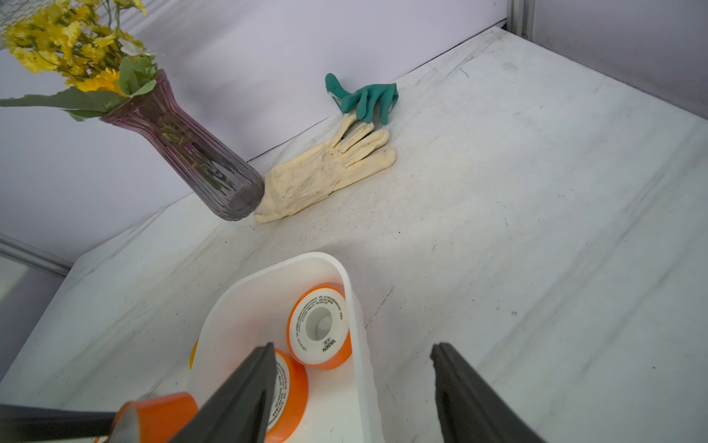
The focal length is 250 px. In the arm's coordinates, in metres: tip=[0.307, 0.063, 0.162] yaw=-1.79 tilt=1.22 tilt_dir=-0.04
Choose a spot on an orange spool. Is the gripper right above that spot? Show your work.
Orange spool: pixel (291, 375)
Going straight down, the gripper lands at: (428, 405)
Error right in the picture ≈ -0.114 m
Error up in the picture ≈ 0.022 m
Picture right, in the arm's axes = (cos(yaw), sin(yaw)) = (cos(-1.79), sin(-1.79)) = (-0.217, -0.976)
Picture up, in the arm's axes = (-sin(yaw), cos(yaw)) = (0.976, -0.217)
Move = error right * picture right + error up * picture up = -0.114 * (-0.217, -0.976) + 0.022 * (0.976, -0.217) = (0.046, 0.106) m
Target = tip + move = (0.307, 0.063) + (0.046, 0.106) = (0.353, 0.169) m
Length of the move = sqrt(0.046^2 + 0.106^2) = 0.116 m
Lined up (within 0.02 m)? 0.116 >= 0.02, so no
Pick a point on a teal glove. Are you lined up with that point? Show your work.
Teal glove: pixel (367, 96)
Going straight down, the gripper lands at: (428, 405)
Error right in the picture ≈ -0.012 m
Error up in the picture ≈ 0.379 m
Picture right, in the arm's axes = (cos(yaw), sin(yaw)) = (cos(-1.79), sin(-1.79)) = (-0.217, -0.976)
Picture up, in the arm's axes = (-sin(yaw), cos(yaw)) = (0.976, -0.217)
Move = error right * picture right + error up * picture up = -0.012 * (-0.217, -0.976) + 0.379 * (0.976, -0.217) = (0.373, -0.071) m
Target = tip + move = (0.307, 0.063) + (0.373, -0.071) = (0.680, -0.008) m
Length of the move = sqrt(0.373^2 + (-0.071)^2) = 0.380 m
Lined up (within 0.02 m)? 0.380 >= 0.02, so no
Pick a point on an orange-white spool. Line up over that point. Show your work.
Orange-white spool: pixel (318, 322)
Going straight down, the gripper lands at: (428, 405)
Error right in the picture ≈ -0.096 m
Error up in the picture ≈ 0.067 m
Picture right, in the arm's axes = (cos(yaw), sin(yaw)) = (cos(-1.79), sin(-1.79)) = (-0.217, -0.976)
Picture up, in the arm's axes = (-sin(yaw), cos(yaw)) = (0.976, -0.217)
Move = error right * picture right + error up * picture up = -0.096 * (-0.217, -0.976) + 0.067 * (0.976, -0.217) = (0.086, 0.079) m
Target = tip + move = (0.307, 0.063) + (0.086, 0.079) = (0.393, 0.142) m
Length of the move = sqrt(0.086^2 + 0.079^2) = 0.117 m
Lined up to begin with (within 0.02 m)? 0.117 >= 0.02, so no
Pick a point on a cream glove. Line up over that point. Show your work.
Cream glove: pixel (301, 182)
Going straight down, the gripper lands at: (428, 405)
Error right in the picture ≈ -0.157 m
Error up in the picture ≈ 0.300 m
Picture right, in the arm's axes = (cos(yaw), sin(yaw)) = (cos(-1.79), sin(-1.79)) = (-0.217, -0.976)
Picture up, in the arm's axes = (-sin(yaw), cos(yaw)) = (0.976, -0.217)
Move = error right * picture right + error up * picture up = -0.157 * (-0.217, -0.976) + 0.300 * (0.976, -0.217) = (0.327, 0.088) m
Target = tip + move = (0.307, 0.063) + (0.327, 0.088) = (0.634, 0.151) m
Length of the move = sqrt(0.327^2 + 0.088^2) = 0.339 m
Lined up to begin with (within 0.02 m)? 0.339 >= 0.02, so no
